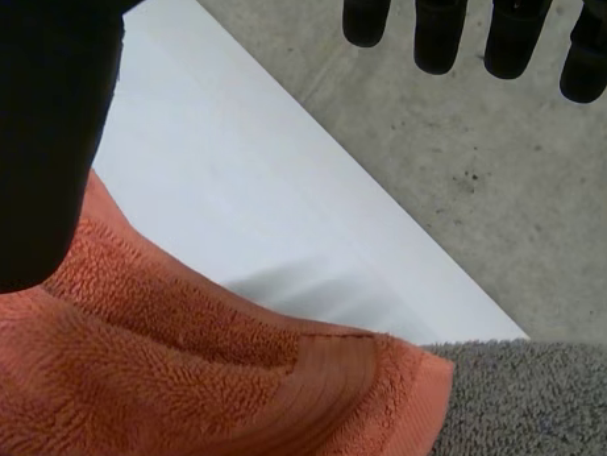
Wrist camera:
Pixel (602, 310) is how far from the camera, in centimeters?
Around 47.7 cm.
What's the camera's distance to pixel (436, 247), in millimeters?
Around 540 mm.
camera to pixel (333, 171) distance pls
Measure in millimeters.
Around 518 mm.
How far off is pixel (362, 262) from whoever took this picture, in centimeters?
Around 40.7 cm.
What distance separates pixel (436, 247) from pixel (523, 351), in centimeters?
Around 32.3 cm.
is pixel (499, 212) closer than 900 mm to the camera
Yes.
